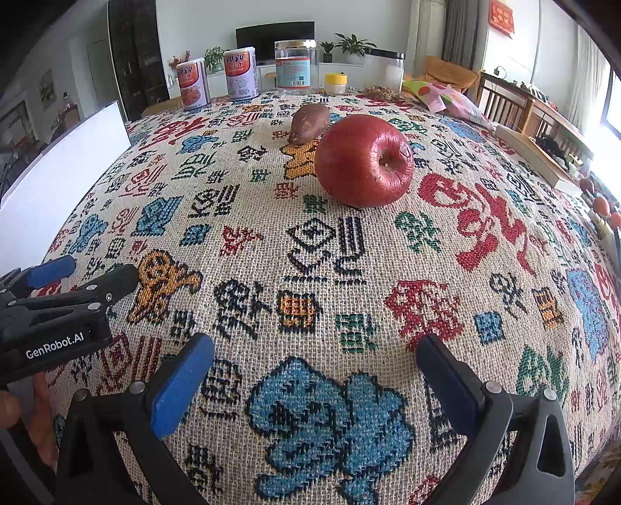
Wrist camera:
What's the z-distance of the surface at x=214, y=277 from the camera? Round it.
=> roughly 5 in
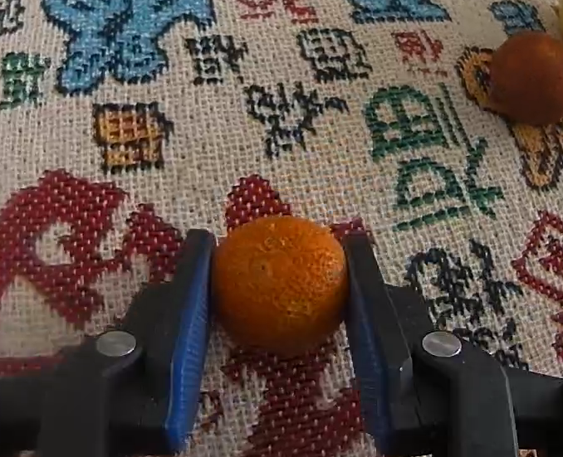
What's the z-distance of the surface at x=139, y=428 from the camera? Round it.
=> roughly 3 in
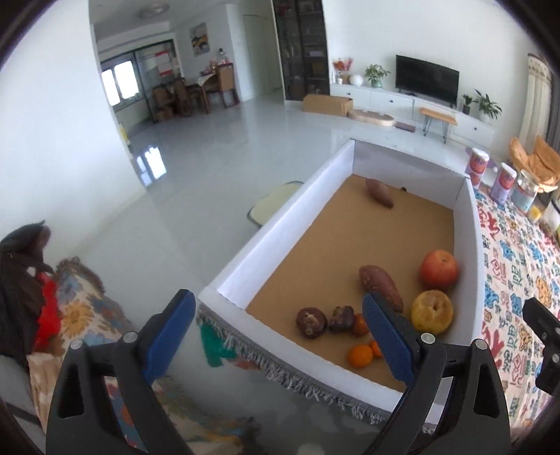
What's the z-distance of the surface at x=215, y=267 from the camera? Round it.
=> roughly 43 in
